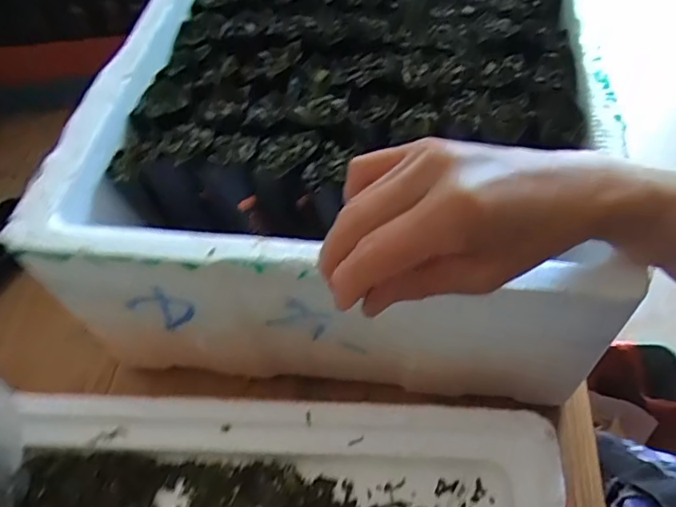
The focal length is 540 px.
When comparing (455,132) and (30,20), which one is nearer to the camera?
(455,132)

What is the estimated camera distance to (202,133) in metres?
0.399

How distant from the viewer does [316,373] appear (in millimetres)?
421

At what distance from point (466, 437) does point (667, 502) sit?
0.436 feet

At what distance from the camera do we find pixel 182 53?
1.538 feet

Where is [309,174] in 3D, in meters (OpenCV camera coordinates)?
(-0.017, -0.051, 0.367)

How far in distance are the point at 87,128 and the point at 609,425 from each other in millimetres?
821

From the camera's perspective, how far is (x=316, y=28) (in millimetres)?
462

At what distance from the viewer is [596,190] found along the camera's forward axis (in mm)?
232

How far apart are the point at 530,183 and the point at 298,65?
0.903ft

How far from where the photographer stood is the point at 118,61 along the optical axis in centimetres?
42.0

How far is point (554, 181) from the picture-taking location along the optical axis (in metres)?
0.224

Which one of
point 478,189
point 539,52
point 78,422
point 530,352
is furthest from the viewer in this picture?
point 539,52

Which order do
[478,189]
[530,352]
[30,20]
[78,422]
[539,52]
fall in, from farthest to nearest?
1. [30,20]
2. [539,52]
3. [78,422]
4. [530,352]
5. [478,189]

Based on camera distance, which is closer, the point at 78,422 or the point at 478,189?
the point at 478,189

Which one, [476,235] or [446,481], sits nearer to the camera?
[476,235]

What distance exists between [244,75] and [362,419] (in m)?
0.276

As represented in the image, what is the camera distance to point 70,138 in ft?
1.254

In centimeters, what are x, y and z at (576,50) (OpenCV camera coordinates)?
(19.1, -16.0, 42.2)

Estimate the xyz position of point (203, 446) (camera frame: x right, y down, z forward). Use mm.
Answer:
(-90, 133, 371)

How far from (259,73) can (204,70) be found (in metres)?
0.043

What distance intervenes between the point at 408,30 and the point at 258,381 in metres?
0.310

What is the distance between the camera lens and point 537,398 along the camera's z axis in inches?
15.48
